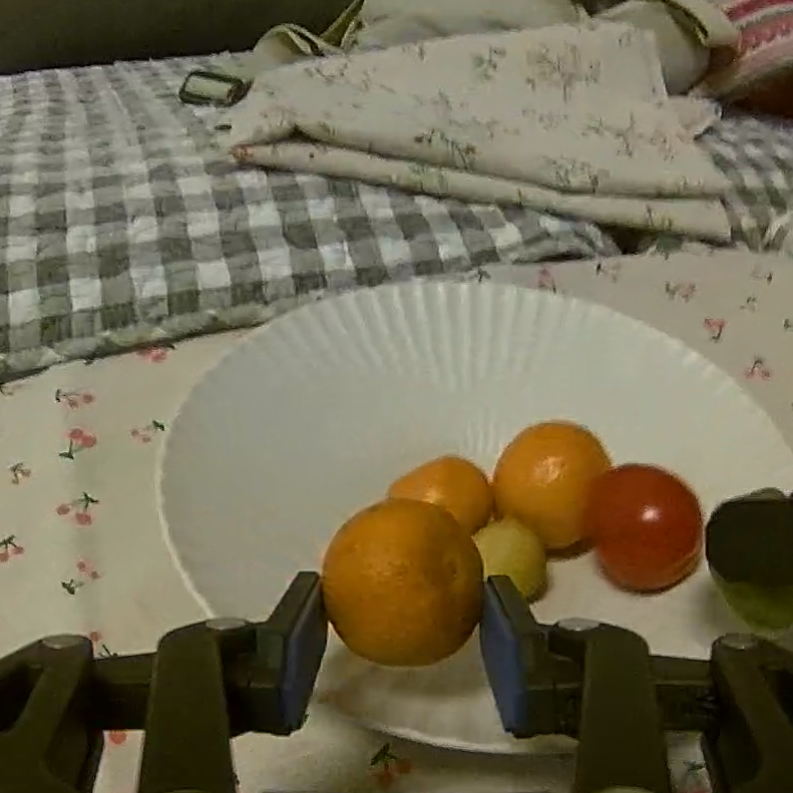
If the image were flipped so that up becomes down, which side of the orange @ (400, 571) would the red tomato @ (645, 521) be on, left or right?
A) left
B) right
B
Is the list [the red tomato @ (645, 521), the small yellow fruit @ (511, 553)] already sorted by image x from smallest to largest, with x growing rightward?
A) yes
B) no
B
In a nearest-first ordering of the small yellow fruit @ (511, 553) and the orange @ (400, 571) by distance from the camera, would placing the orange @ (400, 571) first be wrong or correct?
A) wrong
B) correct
B
